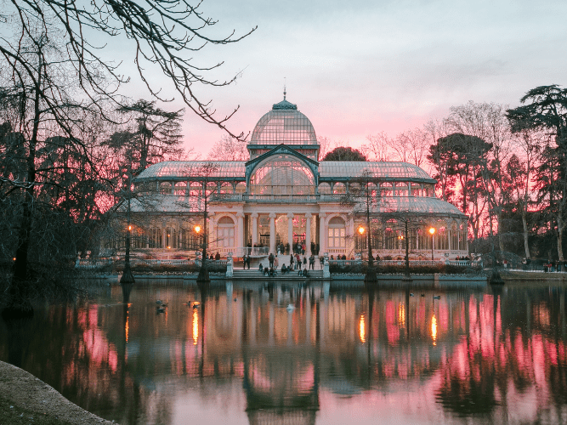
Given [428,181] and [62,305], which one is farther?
[428,181]

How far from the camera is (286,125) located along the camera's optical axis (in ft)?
175

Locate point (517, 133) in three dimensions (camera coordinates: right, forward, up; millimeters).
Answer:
(20834, 50028, 7007)

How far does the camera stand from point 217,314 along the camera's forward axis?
742 inches

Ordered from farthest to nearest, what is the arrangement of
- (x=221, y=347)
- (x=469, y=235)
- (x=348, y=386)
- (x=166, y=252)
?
(x=469, y=235), (x=166, y=252), (x=221, y=347), (x=348, y=386)

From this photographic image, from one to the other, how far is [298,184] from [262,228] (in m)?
5.47

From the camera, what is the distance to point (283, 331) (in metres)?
15.0

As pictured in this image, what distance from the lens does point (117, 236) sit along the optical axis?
80.2 ft

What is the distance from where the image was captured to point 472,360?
1145cm

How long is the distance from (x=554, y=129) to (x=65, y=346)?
165 ft

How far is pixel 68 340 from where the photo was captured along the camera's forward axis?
540 inches

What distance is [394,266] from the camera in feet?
127

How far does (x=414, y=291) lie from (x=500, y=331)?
13330 millimetres

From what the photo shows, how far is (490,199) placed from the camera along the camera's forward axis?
52350 mm

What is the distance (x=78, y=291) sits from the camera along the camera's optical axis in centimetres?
1766

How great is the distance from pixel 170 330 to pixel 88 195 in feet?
13.6

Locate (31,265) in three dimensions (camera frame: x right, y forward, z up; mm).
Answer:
(-7515, 17083, -1583)

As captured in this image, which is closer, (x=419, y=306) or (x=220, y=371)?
(x=220, y=371)

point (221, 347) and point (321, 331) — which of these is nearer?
point (221, 347)

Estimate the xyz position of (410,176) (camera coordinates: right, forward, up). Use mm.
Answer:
(11739, 52255, 3347)

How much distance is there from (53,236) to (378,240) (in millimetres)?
31040

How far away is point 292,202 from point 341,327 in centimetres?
3229

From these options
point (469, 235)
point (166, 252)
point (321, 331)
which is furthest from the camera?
point (469, 235)
